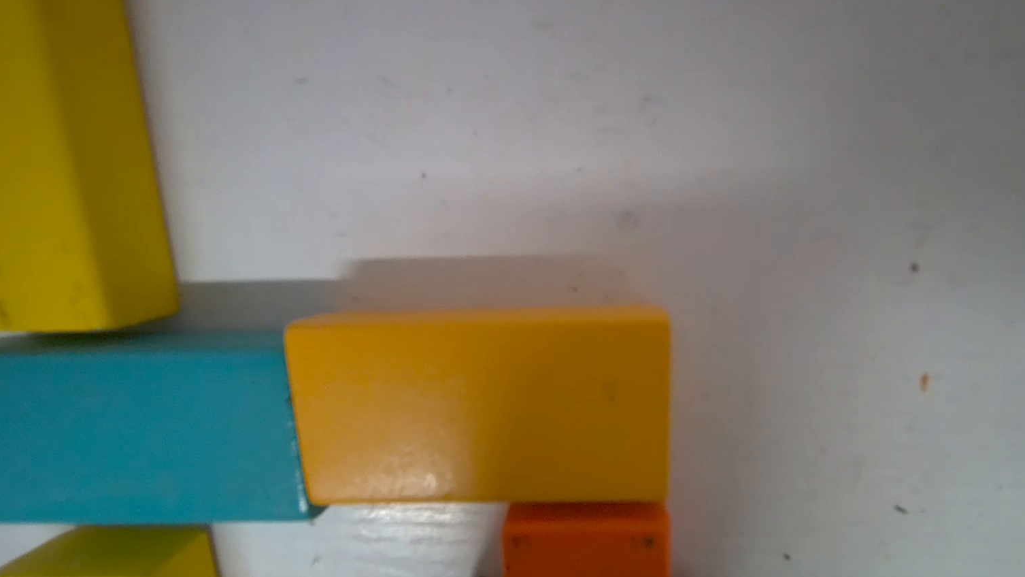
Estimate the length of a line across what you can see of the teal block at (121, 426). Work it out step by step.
Actual size ≈ 3.0 cm
Edge pixels: (120, 334), (123, 523)
Size in pixels = √((123 - 120)² + (523 - 334)²) = 189 px
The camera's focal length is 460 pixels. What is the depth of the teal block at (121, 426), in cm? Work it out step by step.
Depth = focal length · actual size / size in pixels = 460 · 3.0 / 189 = 7.3 cm
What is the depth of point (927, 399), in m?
0.085
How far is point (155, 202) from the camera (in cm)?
7.6
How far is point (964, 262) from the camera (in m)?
0.079
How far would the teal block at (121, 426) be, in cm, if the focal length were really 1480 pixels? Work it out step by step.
Depth = focal length · actual size / size in pixels = 1480 · 3.0 / 189 = 23.5 cm
